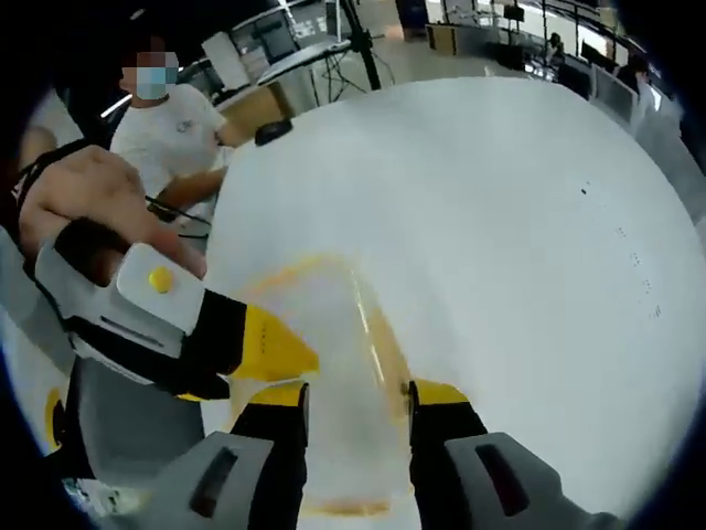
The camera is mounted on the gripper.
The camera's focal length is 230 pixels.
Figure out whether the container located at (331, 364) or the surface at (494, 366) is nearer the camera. The nearer one is the surface at (494, 366).
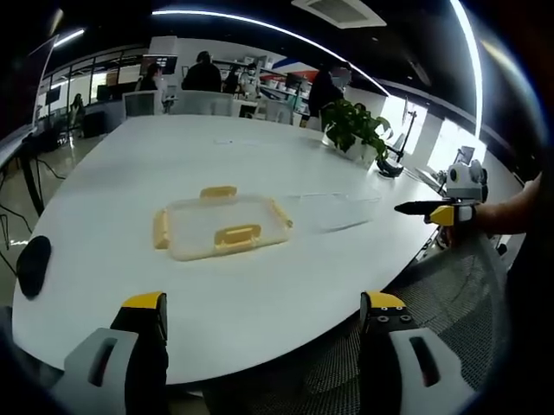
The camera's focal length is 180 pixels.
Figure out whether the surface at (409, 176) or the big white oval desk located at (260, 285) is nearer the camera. The nearer one is the big white oval desk located at (260, 285).
